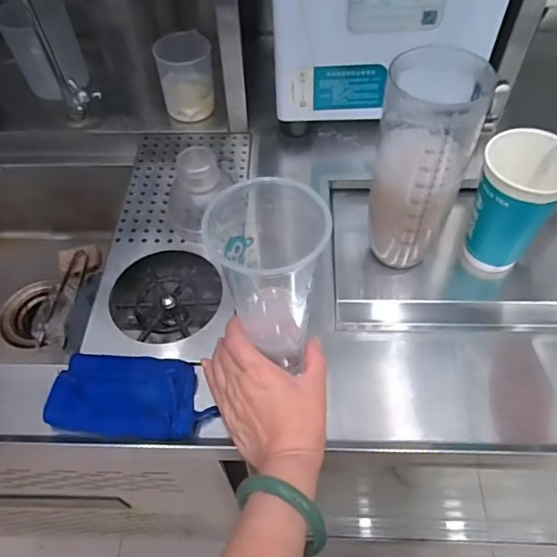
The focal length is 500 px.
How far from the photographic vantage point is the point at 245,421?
1.312 ft

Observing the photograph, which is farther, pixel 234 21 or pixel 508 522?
pixel 508 522

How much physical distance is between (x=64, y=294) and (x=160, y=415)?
0.382 metres

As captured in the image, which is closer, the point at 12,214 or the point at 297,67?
the point at 297,67

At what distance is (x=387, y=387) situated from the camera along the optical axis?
0.730m

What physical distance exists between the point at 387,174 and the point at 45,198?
0.543 meters

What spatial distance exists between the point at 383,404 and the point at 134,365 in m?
0.415

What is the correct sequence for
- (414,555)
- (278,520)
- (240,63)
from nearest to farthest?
(278,520) → (240,63) → (414,555)

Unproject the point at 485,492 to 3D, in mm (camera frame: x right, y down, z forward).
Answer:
(443, 456, 1063)

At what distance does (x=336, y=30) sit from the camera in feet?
1.755

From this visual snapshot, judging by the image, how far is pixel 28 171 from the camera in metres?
0.715

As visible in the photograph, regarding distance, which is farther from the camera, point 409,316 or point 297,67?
point 409,316

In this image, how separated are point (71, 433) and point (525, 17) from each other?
61.0 cm

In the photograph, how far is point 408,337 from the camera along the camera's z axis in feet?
2.321

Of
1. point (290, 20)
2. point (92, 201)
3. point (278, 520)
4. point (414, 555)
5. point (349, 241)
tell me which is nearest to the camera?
point (278, 520)

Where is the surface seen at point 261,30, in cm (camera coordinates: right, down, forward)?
(-1.9, -27.1, 54.5)

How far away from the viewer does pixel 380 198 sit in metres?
0.495

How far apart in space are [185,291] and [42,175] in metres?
0.350

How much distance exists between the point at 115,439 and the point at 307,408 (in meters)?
0.170

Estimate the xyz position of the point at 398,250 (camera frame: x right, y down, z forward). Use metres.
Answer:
(0.132, -0.031, 0.549)

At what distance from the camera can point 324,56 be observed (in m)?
0.558

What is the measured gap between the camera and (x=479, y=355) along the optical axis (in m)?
0.674

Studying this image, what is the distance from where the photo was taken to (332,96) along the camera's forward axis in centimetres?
59.8
